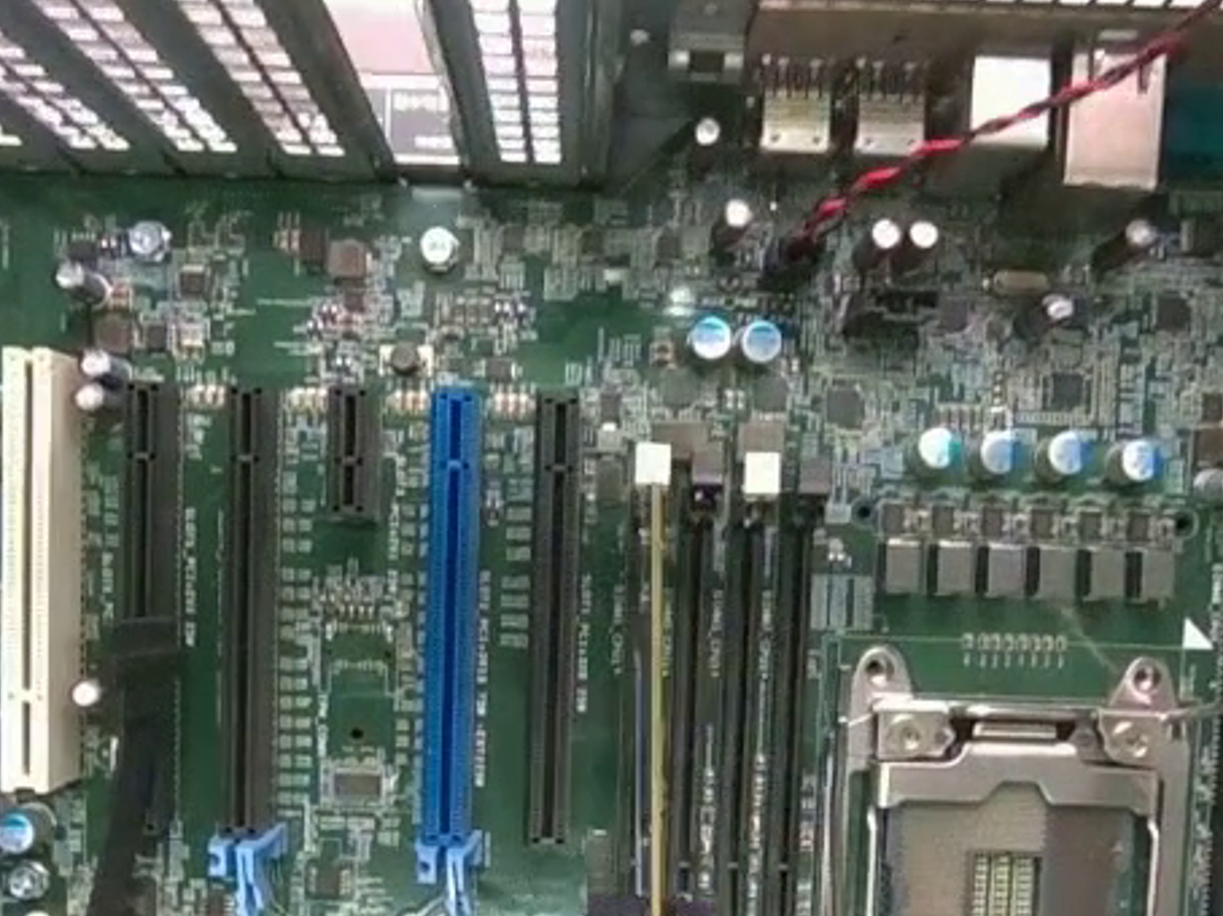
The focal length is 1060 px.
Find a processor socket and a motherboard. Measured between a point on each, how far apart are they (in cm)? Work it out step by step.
Processor socket: at (1027, 823), depth ≈ 22.0 cm
Motherboard: at (960, 486), depth ≈ 21.9 cm
Difference across the image ≈ 7.2 cm
Depth difference = 22.0 - 21.9 = 0.1 cm
Total distance = √(difference across the image² + depth difference²) = √(7.2² + 0.1²) = 7.2 cm
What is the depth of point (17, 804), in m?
0.22
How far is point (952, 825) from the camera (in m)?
0.22
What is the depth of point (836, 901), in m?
0.22
